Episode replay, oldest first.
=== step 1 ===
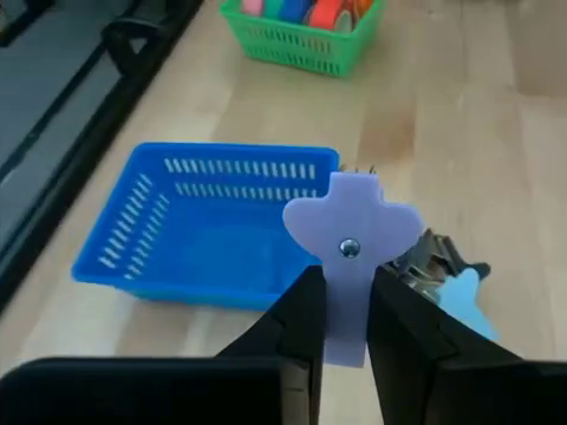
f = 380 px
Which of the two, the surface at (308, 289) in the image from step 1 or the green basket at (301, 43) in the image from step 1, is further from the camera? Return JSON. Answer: {"answer": "green basket at (301, 43) in the image from step 1"}
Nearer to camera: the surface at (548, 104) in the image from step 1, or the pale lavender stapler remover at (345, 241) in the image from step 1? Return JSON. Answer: {"answer": "pale lavender stapler remover at (345, 241) in the image from step 1"}
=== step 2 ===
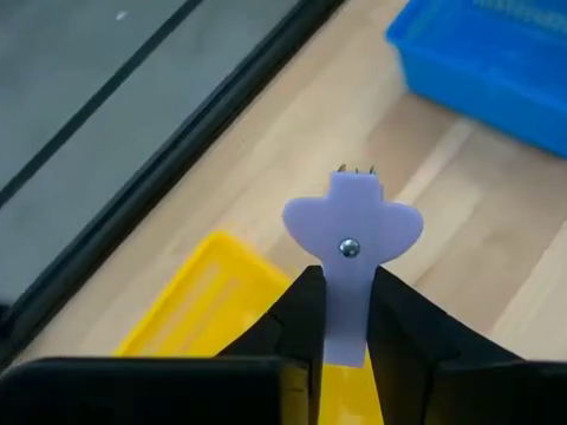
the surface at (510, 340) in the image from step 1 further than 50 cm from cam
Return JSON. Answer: {"answer": false}
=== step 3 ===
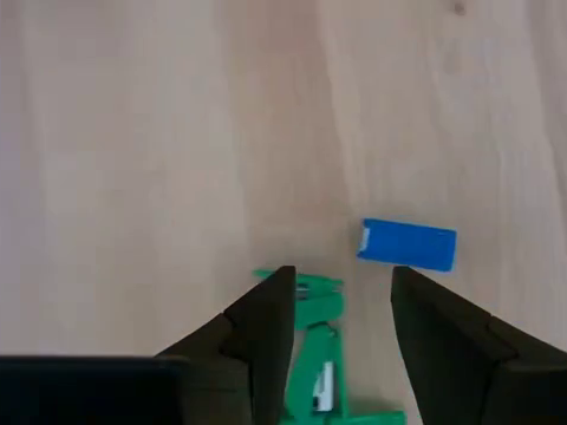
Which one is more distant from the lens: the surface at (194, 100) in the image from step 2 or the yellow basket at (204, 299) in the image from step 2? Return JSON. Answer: {"answer": "surface at (194, 100) in the image from step 2"}
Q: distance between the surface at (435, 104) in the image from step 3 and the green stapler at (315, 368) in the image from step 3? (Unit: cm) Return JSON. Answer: {"answer_cm": 13.0}
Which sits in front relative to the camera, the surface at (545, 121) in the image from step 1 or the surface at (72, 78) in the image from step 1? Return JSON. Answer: {"answer": "surface at (545, 121) in the image from step 1"}
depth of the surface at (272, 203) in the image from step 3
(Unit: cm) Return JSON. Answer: {"answer_cm": 17.7}
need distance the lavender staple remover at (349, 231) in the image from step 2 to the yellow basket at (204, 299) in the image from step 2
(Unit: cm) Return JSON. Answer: {"answer_cm": 16.8}
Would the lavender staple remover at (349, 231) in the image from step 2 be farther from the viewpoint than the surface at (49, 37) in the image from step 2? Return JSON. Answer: {"answer": false}
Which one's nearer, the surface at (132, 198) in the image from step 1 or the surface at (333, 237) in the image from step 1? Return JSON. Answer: {"answer": "surface at (333, 237) in the image from step 1"}
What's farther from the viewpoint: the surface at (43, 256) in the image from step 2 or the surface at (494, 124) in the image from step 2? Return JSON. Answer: {"answer": "surface at (43, 256) in the image from step 2"}
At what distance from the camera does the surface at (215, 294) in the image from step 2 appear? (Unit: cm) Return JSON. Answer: {"answer_cm": 24.4}
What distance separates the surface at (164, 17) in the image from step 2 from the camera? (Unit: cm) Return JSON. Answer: {"answer_cm": 164.5}
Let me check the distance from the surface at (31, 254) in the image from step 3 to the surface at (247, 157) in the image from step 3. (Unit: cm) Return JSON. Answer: {"answer_cm": 11.3}
